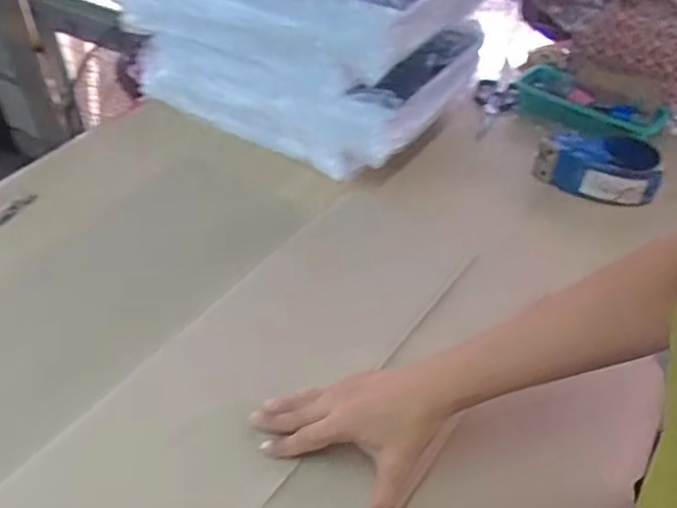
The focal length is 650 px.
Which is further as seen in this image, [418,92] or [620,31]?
[620,31]

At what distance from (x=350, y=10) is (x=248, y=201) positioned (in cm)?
32.1

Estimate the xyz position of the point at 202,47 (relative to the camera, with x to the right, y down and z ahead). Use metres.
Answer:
(-0.197, -0.300, 0.945)

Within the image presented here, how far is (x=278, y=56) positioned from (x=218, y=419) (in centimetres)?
52.2

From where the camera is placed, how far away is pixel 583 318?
19.00 inches

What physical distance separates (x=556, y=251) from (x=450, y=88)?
0.982 ft

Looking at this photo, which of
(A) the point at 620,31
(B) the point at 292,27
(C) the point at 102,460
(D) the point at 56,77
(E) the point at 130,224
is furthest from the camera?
(D) the point at 56,77

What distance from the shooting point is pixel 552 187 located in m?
0.928

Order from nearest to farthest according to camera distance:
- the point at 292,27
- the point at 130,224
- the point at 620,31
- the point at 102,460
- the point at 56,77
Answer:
the point at 102,460, the point at 292,27, the point at 130,224, the point at 620,31, the point at 56,77

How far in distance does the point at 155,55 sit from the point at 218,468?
717 mm

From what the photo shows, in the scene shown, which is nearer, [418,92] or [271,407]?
[271,407]

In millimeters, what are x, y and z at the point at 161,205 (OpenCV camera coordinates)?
(-253, -70, 934)

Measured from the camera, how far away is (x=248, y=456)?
1.744 feet

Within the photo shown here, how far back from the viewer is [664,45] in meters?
1.032

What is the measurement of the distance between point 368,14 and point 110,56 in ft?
4.563

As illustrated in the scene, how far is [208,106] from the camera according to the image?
1001 mm

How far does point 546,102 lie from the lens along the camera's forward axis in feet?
3.508

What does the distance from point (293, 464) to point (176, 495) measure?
93 mm

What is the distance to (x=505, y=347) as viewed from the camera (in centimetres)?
49.3

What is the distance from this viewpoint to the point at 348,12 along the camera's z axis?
0.786m

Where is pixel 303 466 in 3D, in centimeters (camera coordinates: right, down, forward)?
(-2.8, 16.7, 51.0)

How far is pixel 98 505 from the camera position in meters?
0.502

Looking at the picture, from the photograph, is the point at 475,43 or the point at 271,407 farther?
the point at 475,43
